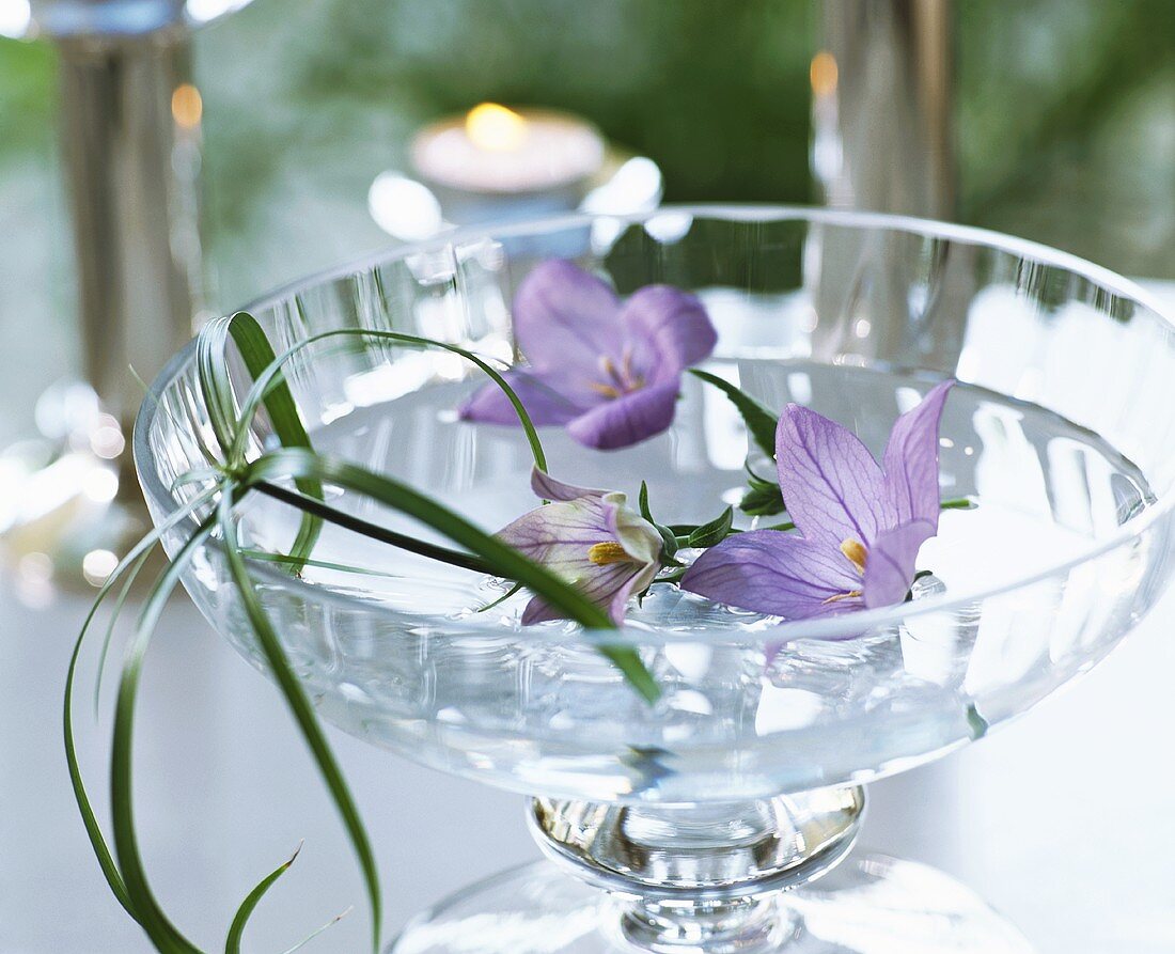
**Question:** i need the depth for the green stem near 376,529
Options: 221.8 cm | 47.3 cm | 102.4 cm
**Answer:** 47.3 cm

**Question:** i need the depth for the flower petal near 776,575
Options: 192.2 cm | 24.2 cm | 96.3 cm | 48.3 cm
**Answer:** 48.3 cm

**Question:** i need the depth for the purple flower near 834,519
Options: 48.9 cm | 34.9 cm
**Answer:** 48.9 cm

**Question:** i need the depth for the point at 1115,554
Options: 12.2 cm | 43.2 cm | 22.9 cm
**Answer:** 43.2 cm

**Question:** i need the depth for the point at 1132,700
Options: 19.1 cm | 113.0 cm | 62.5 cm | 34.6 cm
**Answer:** 62.5 cm

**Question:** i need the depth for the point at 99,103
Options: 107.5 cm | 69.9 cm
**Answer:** 69.9 cm

